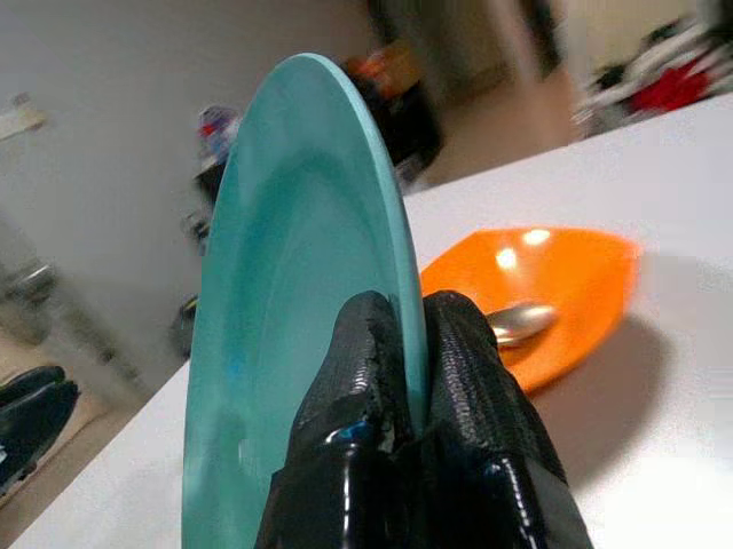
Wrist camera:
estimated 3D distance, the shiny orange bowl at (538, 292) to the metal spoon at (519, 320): 3.5 cm
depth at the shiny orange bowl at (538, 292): 35.1 cm
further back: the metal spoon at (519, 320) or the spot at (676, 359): the metal spoon at (519, 320)
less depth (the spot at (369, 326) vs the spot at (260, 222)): the spot at (369, 326)
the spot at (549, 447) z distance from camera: 6.2 cm
